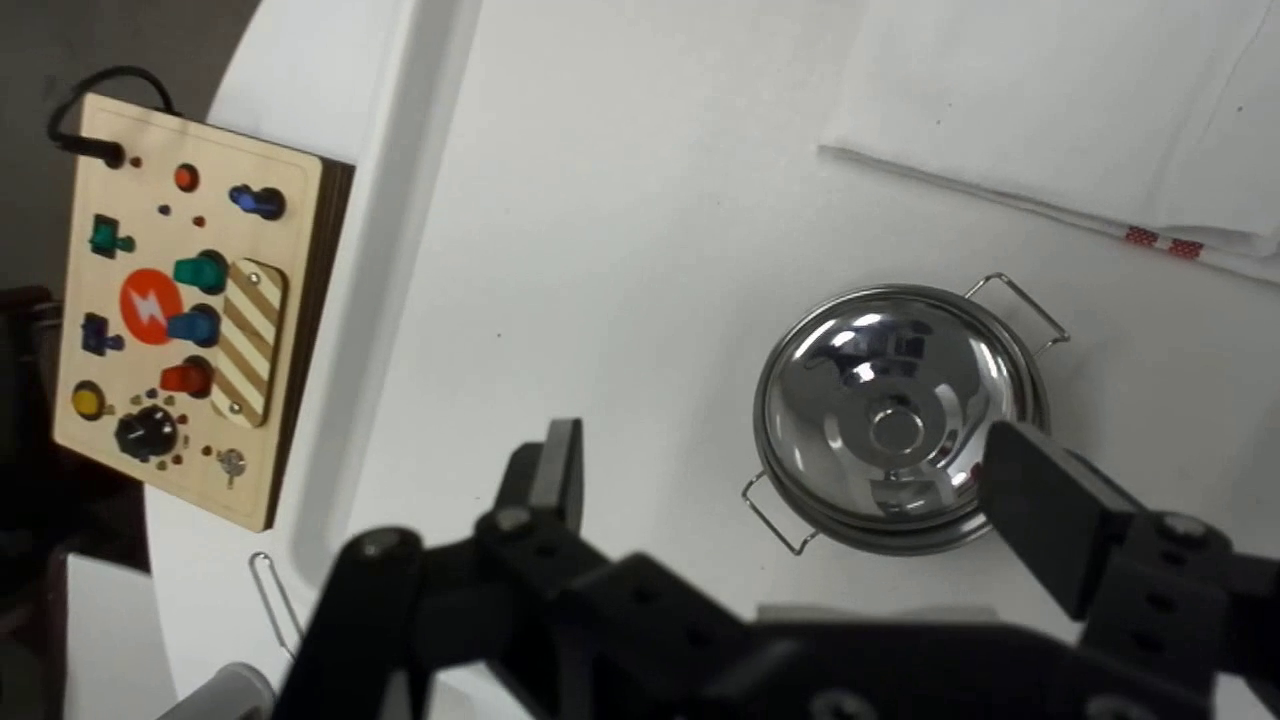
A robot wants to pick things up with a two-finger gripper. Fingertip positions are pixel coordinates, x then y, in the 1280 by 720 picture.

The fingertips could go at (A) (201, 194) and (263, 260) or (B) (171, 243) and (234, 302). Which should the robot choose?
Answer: B

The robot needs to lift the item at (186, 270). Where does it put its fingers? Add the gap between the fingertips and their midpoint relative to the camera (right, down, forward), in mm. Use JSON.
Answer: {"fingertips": [[185, 251], [220, 291]], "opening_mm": 29, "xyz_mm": [-218, -45, 367]}

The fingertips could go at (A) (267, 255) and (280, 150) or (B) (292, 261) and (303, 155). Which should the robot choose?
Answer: A

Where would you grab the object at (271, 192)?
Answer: [[251, 233], [295, 172]]

